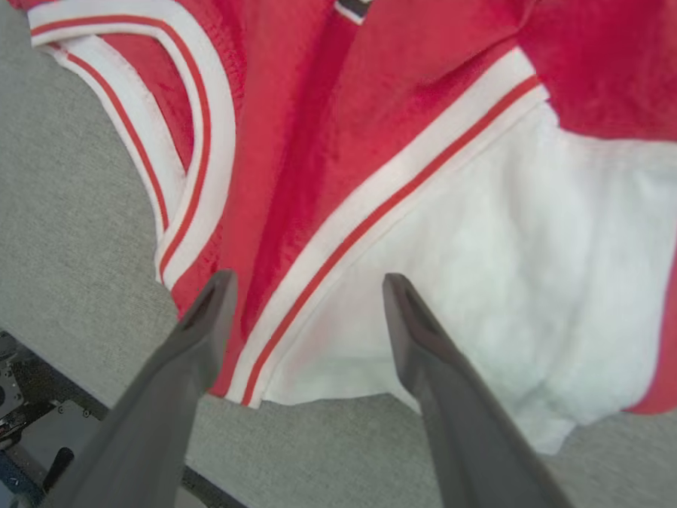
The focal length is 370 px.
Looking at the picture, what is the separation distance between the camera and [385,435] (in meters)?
0.154

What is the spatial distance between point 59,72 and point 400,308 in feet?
0.701

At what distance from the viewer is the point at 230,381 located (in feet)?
0.518

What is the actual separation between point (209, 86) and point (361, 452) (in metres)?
0.167

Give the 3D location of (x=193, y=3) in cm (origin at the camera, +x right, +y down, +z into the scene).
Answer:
(-6.4, -11.1, 15.3)

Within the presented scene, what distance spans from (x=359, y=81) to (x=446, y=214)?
0.052 meters

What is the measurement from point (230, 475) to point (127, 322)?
86mm

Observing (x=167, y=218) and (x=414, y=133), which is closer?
(x=414, y=133)

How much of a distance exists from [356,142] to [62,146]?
0.516ft

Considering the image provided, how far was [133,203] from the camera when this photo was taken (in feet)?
0.551

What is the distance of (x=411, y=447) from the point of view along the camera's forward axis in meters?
0.153

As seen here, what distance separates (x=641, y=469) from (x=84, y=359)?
24.4 cm

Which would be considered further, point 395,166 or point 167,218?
point 167,218

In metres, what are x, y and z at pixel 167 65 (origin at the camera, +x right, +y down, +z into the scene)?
(-0.081, -0.089, 0.163)

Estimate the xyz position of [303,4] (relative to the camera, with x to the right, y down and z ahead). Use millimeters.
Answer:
(-12, -82, 119)

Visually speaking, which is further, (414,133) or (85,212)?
(85,212)

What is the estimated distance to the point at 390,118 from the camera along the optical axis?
0.125 m

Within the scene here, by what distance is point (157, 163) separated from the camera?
0.163 m

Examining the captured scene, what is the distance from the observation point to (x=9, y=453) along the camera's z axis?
29.8 centimetres

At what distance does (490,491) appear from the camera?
59 millimetres

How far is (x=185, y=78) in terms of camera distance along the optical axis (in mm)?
156
